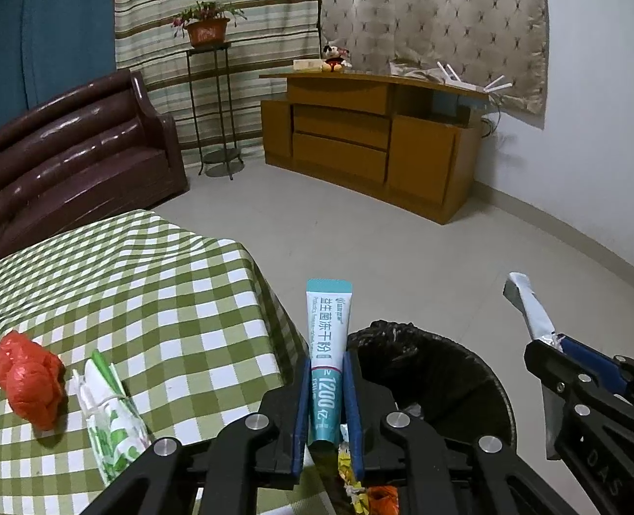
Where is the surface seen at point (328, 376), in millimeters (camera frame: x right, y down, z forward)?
(4, 46, 111)

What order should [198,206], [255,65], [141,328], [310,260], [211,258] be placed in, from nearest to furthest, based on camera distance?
1. [141,328]
2. [211,258]
3. [310,260]
4. [198,206]
5. [255,65]

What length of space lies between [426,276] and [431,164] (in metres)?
0.541

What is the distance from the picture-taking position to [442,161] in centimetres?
122.2

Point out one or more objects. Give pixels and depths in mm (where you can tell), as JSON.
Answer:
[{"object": "black-lined trash bin", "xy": [483, 376], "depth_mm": 268}, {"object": "crumpled red plastic bag", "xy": [31, 381]}, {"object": "checked tablecloth", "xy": [126, 279], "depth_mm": 237}, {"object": "wooden cabinet", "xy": [371, 142], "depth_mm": 1443}, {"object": "plant stand", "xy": [212, 107], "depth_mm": 1856}, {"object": "brown sofa", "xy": [57, 156]}]

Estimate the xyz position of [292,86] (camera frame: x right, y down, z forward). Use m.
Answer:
(-0.146, -1.001, 1.548)

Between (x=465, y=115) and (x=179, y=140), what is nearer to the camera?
(x=465, y=115)

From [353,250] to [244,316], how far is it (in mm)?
1076

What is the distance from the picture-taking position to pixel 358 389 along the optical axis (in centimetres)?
8.9

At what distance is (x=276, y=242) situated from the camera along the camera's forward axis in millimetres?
1316

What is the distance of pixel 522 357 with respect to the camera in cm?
78.6

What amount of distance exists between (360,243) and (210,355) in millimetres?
1158

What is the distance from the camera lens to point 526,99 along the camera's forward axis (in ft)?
3.765

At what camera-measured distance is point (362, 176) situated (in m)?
1.590

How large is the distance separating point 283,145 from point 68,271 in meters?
1.773

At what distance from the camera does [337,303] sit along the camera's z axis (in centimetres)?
15.0

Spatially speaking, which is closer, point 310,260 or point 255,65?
point 310,260

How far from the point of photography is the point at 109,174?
140.1 cm
